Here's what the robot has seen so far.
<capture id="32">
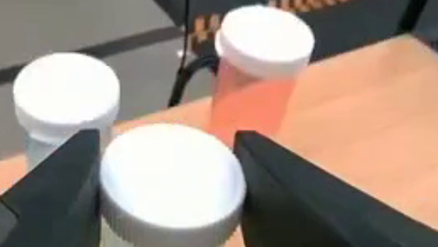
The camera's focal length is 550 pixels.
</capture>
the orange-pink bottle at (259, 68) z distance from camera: 6.1 in
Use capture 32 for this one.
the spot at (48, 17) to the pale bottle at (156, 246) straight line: 73.2 in
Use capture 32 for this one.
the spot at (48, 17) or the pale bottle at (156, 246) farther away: the spot at (48, 17)
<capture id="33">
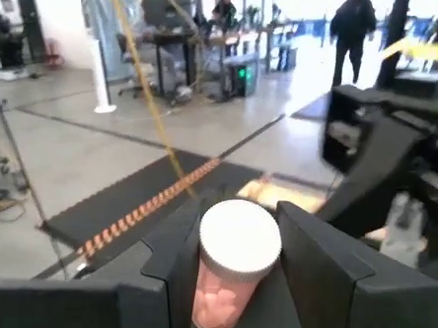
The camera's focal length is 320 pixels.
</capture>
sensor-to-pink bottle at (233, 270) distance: 3.5 in
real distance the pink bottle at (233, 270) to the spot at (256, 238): 0.5 in
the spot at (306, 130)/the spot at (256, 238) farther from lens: the spot at (306, 130)
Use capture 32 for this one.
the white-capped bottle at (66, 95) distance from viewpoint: 5.2 in
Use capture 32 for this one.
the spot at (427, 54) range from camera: 10.8 in
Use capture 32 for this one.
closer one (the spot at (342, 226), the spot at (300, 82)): the spot at (342, 226)
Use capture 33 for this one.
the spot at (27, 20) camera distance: 218.6 in
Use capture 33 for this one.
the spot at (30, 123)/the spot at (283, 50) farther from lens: the spot at (283, 50)
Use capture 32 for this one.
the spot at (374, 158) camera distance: 8.7 in
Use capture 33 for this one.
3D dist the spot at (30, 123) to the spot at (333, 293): 171.1 in
